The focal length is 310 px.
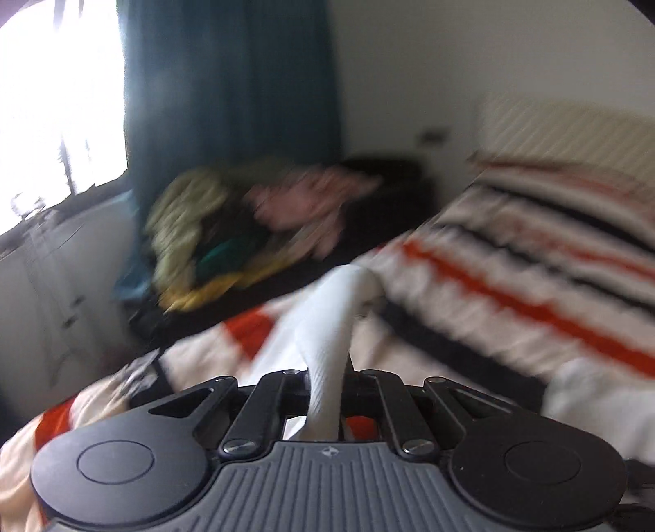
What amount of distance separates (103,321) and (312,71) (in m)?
1.84

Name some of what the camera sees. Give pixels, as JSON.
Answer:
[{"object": "white garment", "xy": [332, 348]}]

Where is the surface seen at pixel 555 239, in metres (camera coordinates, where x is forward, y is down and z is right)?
(0.683, -0.134, 0.628)

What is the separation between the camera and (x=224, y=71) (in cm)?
121.7

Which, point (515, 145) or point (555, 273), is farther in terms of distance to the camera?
point (515, 145)

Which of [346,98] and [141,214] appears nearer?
[141,214]

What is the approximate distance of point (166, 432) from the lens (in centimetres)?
6.0

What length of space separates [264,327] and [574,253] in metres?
0.75

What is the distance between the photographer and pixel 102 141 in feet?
3.45

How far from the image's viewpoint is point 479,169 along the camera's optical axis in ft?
3.62

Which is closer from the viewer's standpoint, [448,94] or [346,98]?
[448,94]

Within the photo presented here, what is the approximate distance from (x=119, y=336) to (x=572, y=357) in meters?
1.66

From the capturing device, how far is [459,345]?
0.41m

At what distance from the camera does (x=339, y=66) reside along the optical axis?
1621 mm

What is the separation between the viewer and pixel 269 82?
55.82 inches

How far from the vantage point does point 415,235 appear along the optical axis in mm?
708

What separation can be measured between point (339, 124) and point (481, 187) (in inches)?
48.53

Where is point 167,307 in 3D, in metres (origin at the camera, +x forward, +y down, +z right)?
(0.976, 0.072, -0.580)
